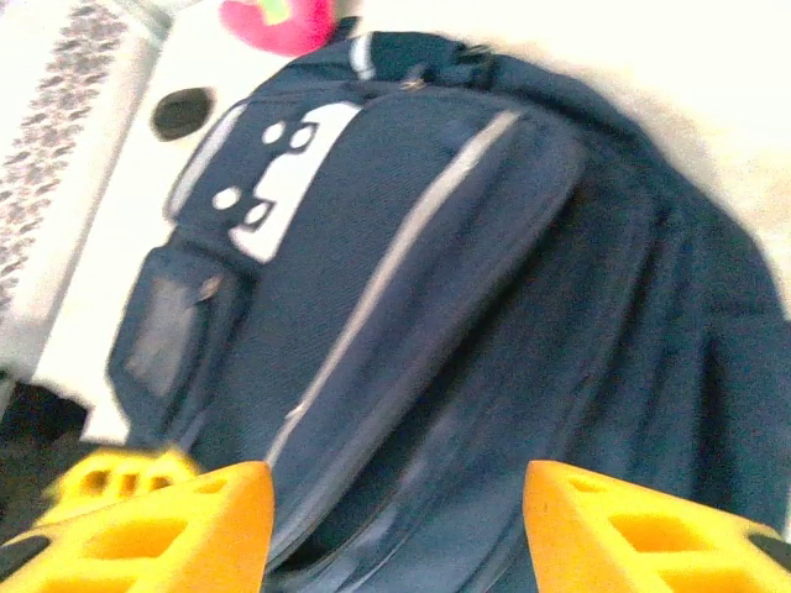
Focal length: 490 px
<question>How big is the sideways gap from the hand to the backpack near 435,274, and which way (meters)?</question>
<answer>0.016 m to the right</answer>
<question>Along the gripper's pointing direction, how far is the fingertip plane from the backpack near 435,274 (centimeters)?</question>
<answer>11.4 cm</answer>
